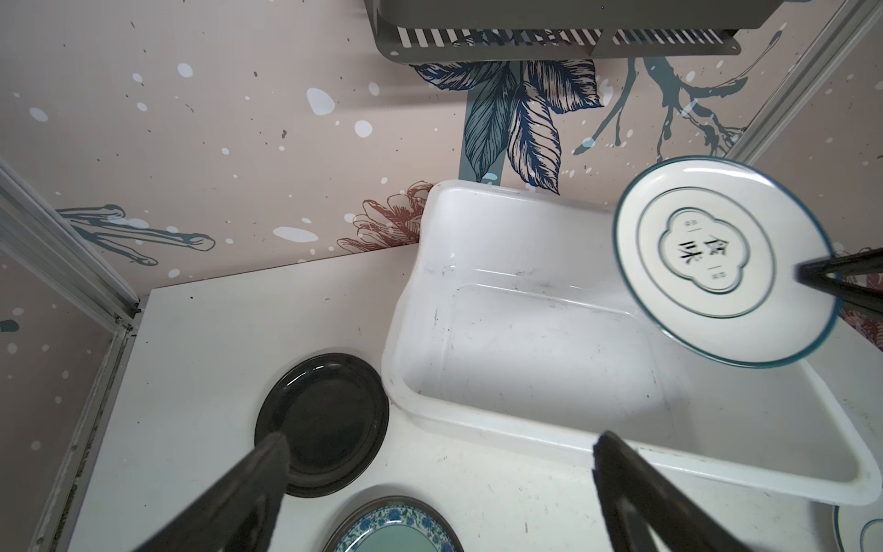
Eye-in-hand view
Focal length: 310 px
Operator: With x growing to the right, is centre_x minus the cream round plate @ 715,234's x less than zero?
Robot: yes
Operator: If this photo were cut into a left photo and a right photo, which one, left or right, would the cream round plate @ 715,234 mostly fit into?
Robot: right
